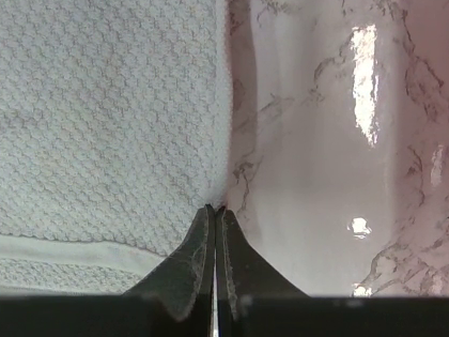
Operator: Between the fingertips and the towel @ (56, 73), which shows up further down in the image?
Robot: the fingertips
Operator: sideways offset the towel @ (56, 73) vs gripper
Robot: 57mm to the left
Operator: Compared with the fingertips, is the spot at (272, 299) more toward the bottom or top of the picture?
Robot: bottom
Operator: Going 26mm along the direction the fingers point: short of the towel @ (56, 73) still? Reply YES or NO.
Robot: YES
